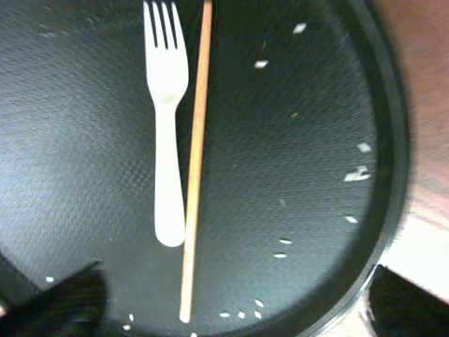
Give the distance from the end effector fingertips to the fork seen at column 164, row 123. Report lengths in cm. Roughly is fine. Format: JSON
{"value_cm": 13}
